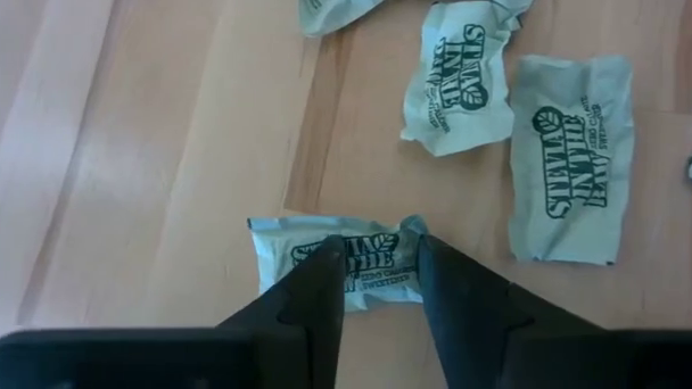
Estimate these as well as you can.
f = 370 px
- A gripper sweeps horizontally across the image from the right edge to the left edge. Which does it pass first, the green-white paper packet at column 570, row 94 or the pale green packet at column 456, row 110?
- The green-white paper packet
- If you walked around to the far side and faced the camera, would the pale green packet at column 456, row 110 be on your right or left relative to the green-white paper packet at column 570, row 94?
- Right
